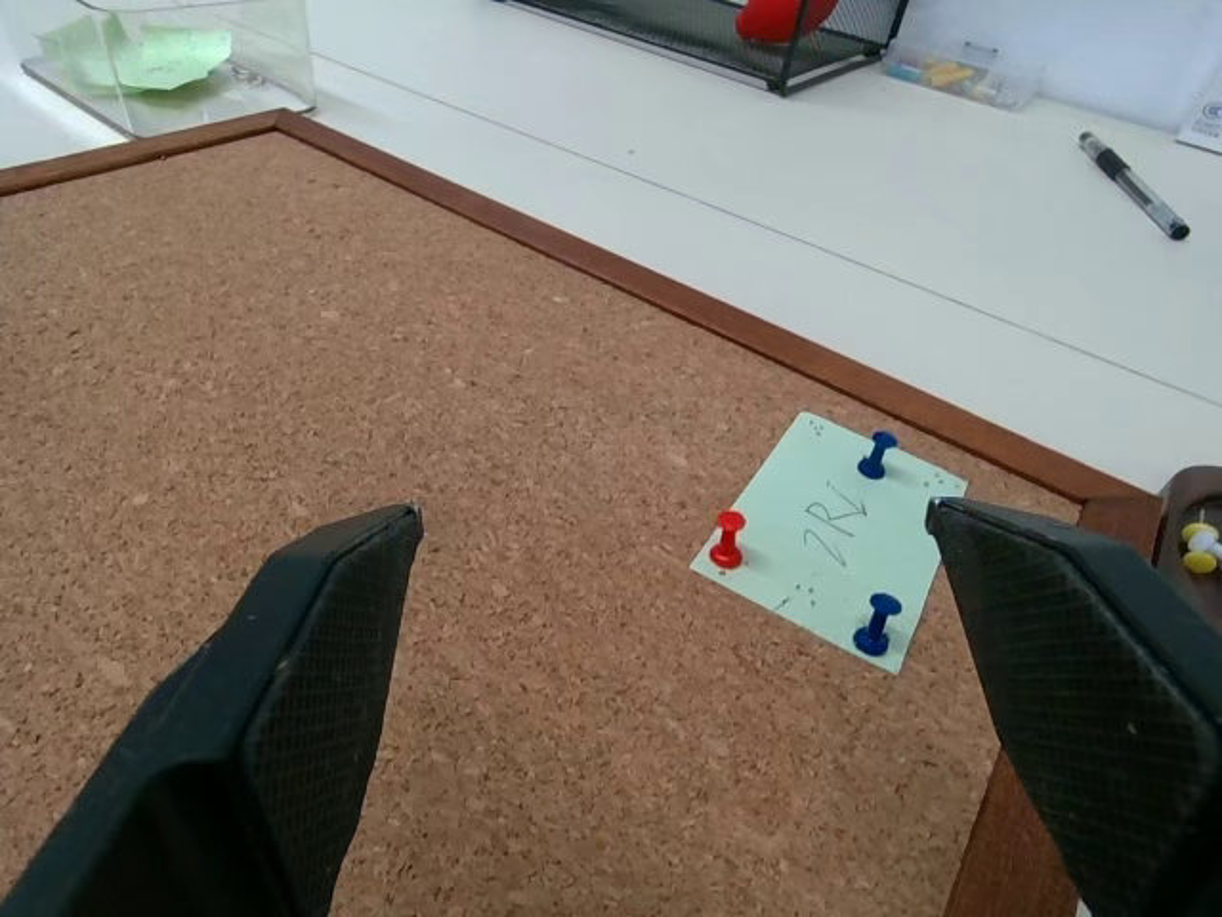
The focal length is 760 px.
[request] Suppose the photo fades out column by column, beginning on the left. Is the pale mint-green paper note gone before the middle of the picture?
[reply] no
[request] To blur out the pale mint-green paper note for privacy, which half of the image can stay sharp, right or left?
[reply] left
